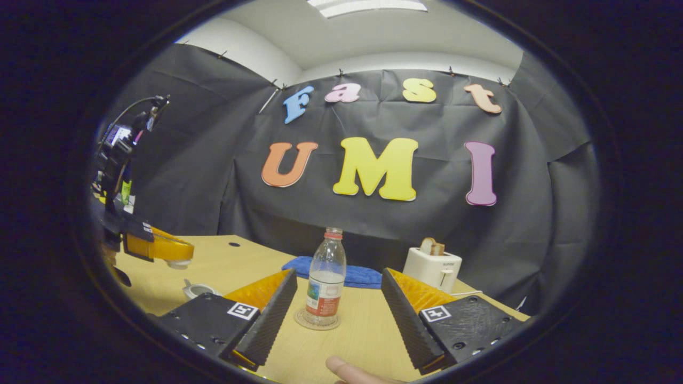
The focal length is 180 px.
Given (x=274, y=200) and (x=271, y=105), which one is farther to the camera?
(x=271, y=105)

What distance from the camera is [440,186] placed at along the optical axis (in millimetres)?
600

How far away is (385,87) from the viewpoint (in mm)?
811

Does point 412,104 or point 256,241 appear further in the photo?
point 256,241

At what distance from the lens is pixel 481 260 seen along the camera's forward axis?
0.47 meters

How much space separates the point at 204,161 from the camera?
2.666ft

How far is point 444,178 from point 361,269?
515 millimetres

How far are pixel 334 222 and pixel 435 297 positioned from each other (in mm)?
652

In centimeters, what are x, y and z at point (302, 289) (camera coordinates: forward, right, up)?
(39.7, -11.2, -28.9)

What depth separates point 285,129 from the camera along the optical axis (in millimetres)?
1021

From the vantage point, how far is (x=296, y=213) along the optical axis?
0.79m

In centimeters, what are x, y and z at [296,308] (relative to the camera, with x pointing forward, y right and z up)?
(29.1, -10.1, -27.9)

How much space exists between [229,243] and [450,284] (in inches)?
35.76

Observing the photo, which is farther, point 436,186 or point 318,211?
point 318,211

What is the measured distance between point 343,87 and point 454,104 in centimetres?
70.9

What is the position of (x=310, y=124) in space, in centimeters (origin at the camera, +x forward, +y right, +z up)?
(94.6, -19.6, 50.1)

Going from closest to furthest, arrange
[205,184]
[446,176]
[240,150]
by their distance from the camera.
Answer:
[446,176]
[205,184]
[240,150]

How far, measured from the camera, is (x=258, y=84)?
1.13 metres

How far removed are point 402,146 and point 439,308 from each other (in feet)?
2.45

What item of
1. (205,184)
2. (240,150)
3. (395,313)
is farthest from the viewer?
(240,150)

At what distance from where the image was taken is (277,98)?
1216 mm

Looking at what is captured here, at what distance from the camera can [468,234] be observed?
1.722 feet

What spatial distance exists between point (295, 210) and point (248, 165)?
0.56m
